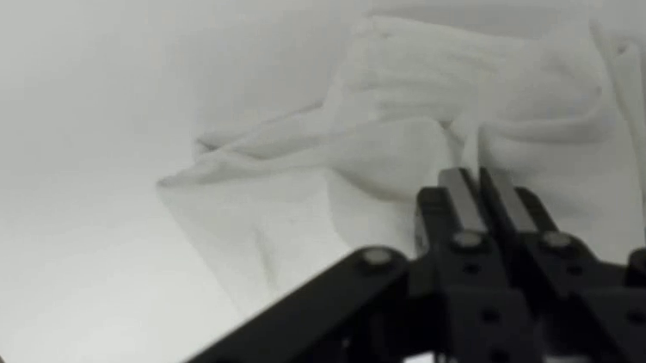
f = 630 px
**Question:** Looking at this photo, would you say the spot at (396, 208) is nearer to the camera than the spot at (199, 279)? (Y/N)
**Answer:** Y

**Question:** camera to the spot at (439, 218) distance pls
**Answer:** 14.8 cm

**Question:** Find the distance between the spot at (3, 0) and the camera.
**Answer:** 25.3 cm

